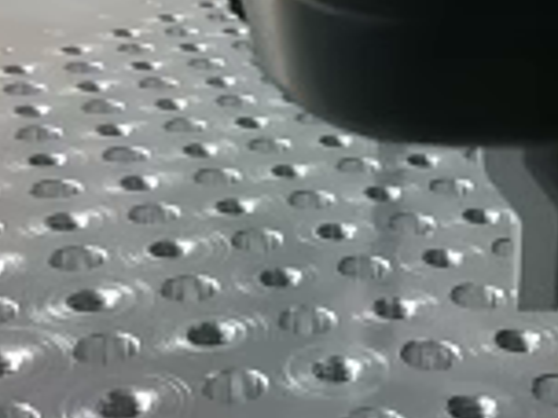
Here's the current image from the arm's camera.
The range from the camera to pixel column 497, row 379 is 15.3 cm.
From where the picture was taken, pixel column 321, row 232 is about 19.8 cm away.
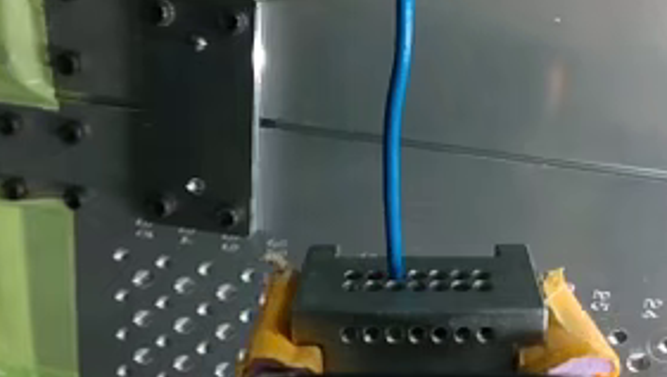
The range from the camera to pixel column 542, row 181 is 27.4 cm.
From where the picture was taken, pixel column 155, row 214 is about 31.4 cm away.
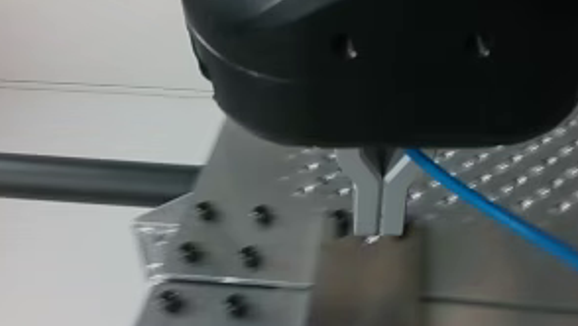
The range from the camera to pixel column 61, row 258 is 123.5 cm.
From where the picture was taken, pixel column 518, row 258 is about 28.5 cm away.
